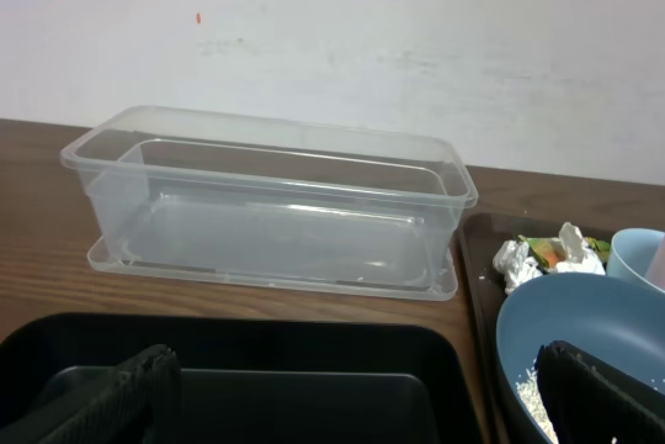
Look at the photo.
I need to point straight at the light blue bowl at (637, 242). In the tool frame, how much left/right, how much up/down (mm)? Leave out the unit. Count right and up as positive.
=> [286, -123]
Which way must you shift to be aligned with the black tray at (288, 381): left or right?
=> left
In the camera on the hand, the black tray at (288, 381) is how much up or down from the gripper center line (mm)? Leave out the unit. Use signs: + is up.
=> -143
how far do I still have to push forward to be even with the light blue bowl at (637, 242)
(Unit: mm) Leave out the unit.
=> 284
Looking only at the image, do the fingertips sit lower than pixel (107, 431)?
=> no
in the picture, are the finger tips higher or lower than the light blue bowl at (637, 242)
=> lower
